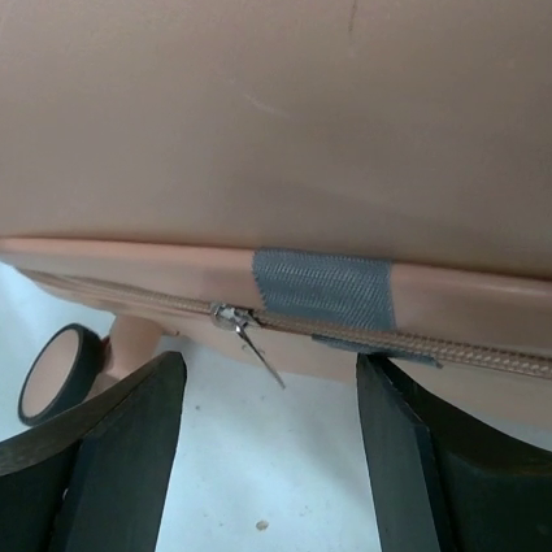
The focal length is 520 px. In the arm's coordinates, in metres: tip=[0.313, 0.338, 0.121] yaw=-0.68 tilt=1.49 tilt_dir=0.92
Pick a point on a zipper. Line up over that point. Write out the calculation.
Zipper: at (231, 318)
Going straight down, the gripper lands at: (360, 454)
Offset right in the image ≈ -0.006 m
Offset up in the image ≈ 0.008 m
Image right, in the arm's axes = (cos(yaw), sin(yaw)) = (cos(-0.68), sin(-0.68)) = (0.778, -0.629)
Image up, in the arm's axes = (-sin(yaw), cos(yaw)) = (0.629, 0.778)
Move = offset right · image right + offset up · image up = -0.006 · (0.778, -0.629) + 0.008 · (0.629, 0.778) = (0.000, 0.010) m
Target = tip + move = (0.313, 0.338) + (0.000, 0.010) = (0.313, 0.348) m
Length of the move = √(0.000² + 0.010²) = 0.010 m
Lined up to begin with (within 0.02 m)? 0.010 < 0.02, so yes
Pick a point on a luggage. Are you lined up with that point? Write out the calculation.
Luggage: at (437, 175)
Going straight down, the gripper lands at: (360, 454)
Offset right in the image ≈ 0.056 m
Offset up in the image ≈ -0.007 m, after correcting for the viewing angle (in raw pixels, the point is above the landing spot)
Image right, in the arm's axes = (cos(yaw), sin(yaw)) = (cos(-0.68), sin(-0.68)) = (0.778, -0.629)
Image up, in the arm's axes = (-sin(yaw), cos(yaw)) = (0.629, 0.778)
Move = offset right · image right + offset up · image up = 0.056 · (0.778, -0.629) + (-0.007) · (0.629, 0.778) = (0.039, -0.041) m
Target = tip + move = (0.313, 0.338) + (0.039, -0.041) = (0.352, 0.297) m
Length of the move = √(0.039² + (-0.041)²) = 0.057 m
Lined up (within 0.02 m)? 0.057 ≥ 0.02, so no
